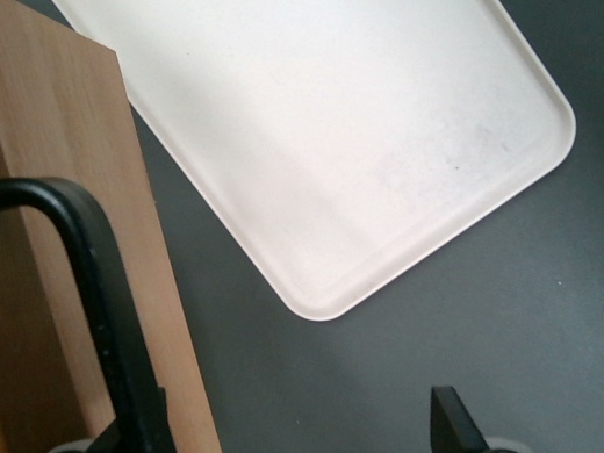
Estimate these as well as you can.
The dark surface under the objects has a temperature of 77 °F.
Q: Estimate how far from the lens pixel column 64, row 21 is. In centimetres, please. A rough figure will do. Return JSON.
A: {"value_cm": 38}
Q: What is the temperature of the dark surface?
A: The dark surface is at 77 °F.
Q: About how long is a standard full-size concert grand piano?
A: A concert grand piano is about 2.7 metres long.
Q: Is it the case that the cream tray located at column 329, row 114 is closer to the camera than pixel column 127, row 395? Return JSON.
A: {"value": false}
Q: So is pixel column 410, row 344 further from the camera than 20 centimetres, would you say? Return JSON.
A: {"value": true}
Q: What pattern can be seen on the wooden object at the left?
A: It has a fine, natural wood grain running along it.
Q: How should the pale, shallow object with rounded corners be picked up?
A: Grip it by its raised rim
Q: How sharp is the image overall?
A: Slightly soft and grainy
